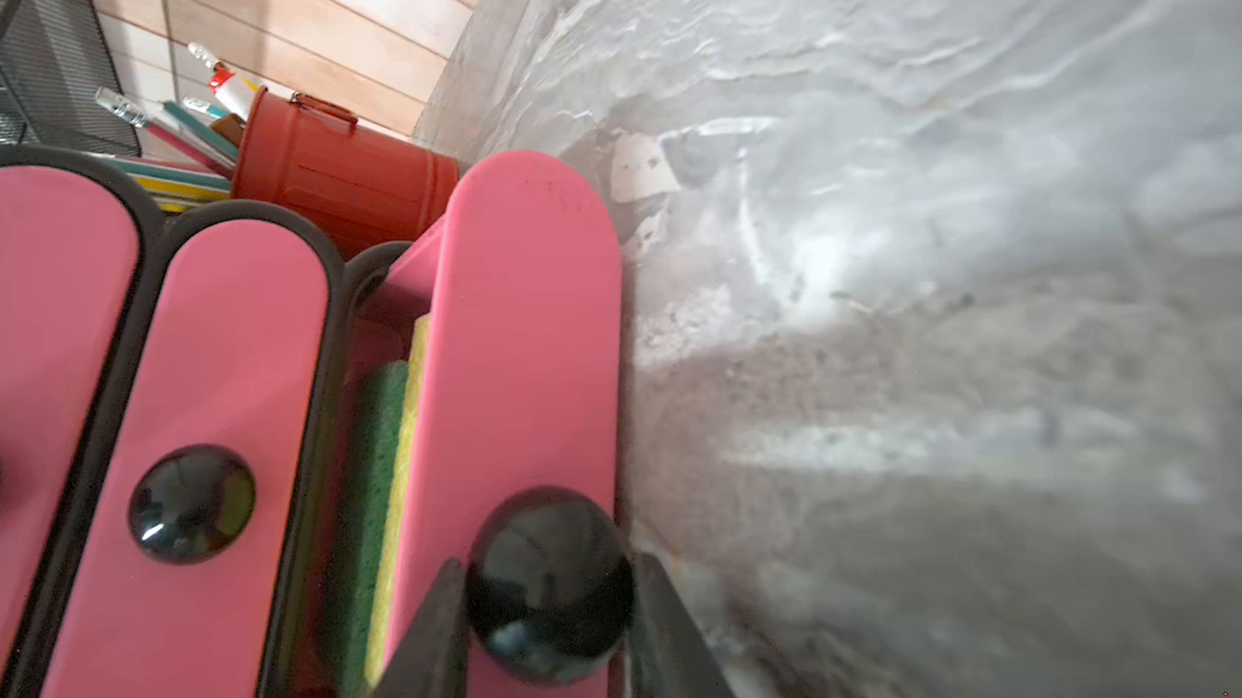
1. Is the black knob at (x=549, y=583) under 4 centimeters wide?
yep
2. Is the green sponge closer to the camera or farther from it than the black knob?
farther
3. Which way does the green sponge need to move, left or right, to be horizontally centred in the photo?
right
